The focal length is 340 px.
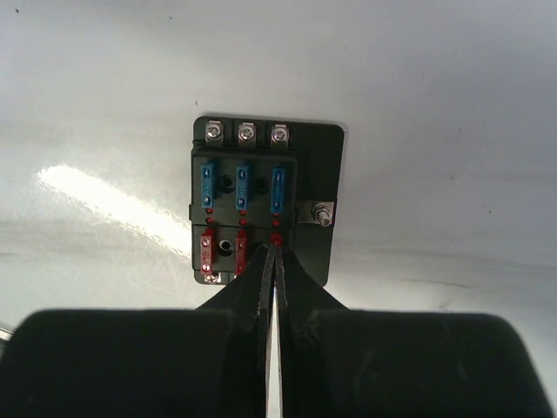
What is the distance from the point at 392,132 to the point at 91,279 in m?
0.17

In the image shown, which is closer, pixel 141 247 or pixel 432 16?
pixel 432 16

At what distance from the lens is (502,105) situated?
162 mm

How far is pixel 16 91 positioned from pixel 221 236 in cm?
11.4

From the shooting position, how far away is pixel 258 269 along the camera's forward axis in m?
0.11

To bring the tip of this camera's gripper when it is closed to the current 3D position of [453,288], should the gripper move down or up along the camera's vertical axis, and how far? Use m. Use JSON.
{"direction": "down", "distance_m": 0.025}

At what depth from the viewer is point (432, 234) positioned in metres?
0.18

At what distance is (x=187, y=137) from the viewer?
6.36 inches

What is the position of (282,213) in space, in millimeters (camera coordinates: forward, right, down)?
(161, 1, 1)

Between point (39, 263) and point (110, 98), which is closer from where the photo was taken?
point (110, 98)

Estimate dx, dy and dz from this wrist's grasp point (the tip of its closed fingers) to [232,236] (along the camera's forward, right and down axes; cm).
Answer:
(1.5, -1.7, -0.6)

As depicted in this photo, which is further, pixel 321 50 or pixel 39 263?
pixel 39 263

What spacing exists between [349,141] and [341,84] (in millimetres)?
27

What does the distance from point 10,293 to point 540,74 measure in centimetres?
29.0

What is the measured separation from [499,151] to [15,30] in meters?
0.23

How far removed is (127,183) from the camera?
167 mm

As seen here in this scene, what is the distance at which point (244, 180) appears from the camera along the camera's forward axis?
15.3 cm

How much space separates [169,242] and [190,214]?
2.6cm

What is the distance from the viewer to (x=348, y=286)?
7.38 inches

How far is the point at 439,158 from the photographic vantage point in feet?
0.55

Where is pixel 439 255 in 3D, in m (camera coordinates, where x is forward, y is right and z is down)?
(0.184, 0.086, 0.024)

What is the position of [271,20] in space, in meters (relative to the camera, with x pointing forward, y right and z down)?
(0.148, -0.004, -0.083)

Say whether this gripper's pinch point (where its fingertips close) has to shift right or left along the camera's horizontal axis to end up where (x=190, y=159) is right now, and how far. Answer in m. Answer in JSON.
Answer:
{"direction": "left", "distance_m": 0.038}

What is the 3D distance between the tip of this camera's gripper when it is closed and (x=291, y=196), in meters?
0.03

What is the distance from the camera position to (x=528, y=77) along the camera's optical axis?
158mm
